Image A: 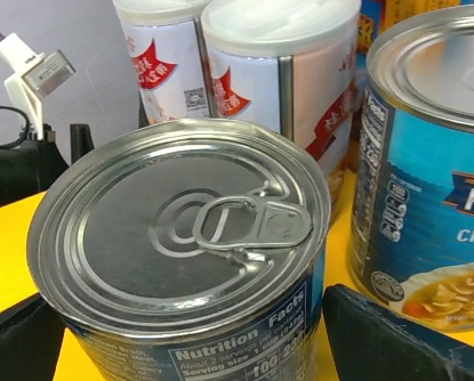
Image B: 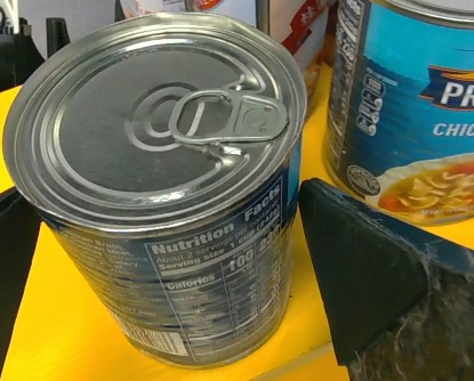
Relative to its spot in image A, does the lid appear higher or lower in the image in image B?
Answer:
higher
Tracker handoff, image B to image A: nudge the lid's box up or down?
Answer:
down
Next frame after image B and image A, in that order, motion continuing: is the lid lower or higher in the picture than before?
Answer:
lower
